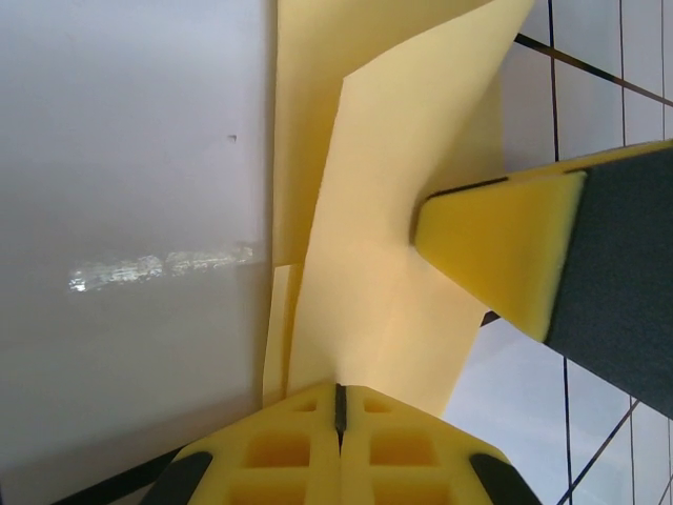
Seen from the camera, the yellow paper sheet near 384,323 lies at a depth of 10.9 cm.
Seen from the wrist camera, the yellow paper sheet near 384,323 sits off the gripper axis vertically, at 0.8 cm up.
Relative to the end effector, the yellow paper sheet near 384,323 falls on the right.
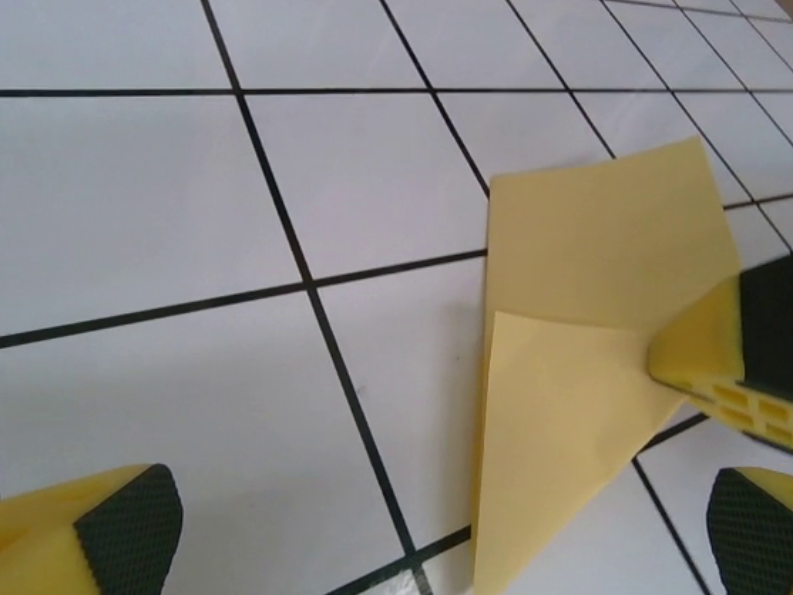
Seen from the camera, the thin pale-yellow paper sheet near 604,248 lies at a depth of 27.3 cm.
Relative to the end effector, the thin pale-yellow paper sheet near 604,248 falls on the right.
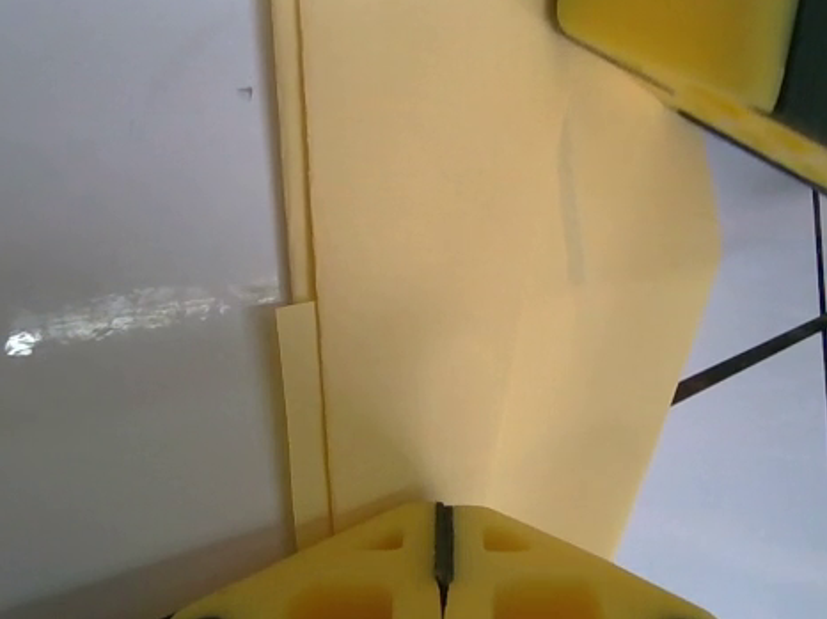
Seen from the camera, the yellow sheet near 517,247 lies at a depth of 10.9 cm.
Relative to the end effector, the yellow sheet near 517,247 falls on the right.
